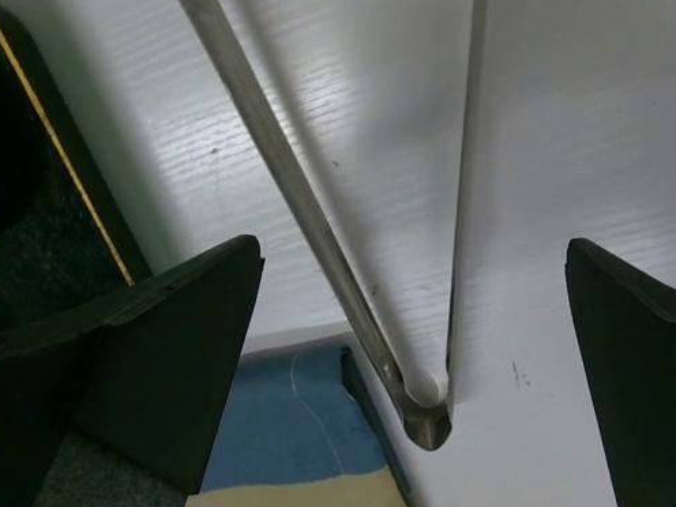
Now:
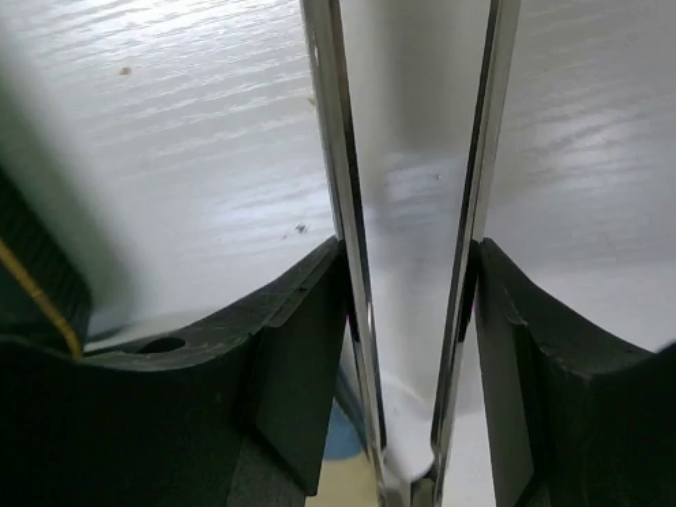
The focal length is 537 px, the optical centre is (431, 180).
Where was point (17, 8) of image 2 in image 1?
[153, 115]
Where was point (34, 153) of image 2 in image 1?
[151, 212]
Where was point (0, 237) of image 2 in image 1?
[127, 267]
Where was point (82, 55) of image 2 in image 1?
[189, 141]
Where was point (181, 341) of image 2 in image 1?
on the gripper
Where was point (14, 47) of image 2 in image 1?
[148, 139]
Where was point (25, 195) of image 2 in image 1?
[140, 245]
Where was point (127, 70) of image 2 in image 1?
[216, 149]
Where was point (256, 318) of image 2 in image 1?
on the gripper
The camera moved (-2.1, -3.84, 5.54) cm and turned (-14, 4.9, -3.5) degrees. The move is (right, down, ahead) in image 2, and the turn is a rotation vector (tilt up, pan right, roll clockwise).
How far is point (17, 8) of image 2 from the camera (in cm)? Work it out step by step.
Match in image 1: (153, 115)
Lens distortion: too large to triangulate
Depth by eye ≈ 12.6 cm
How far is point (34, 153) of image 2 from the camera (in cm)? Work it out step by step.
Match in image 1: (151, 212)
Lens distortion: small
Without the rotation = (151, 212) rotated by (14, -4.9, 3.5) degrees = (86, 58)
Parallax in y = 58 - 153 = -95 px
Pixels from centre = 58 - 180 = -122 px
Depth = (focal length * move down - pixels from centre * move ahead) / parallax = (537 * (-3.84) - (-122) * 5.54) / (-95) = (-2062.08 - (-675.88)) / (-95) = -1386.2 / (-95) = 14.6 cm
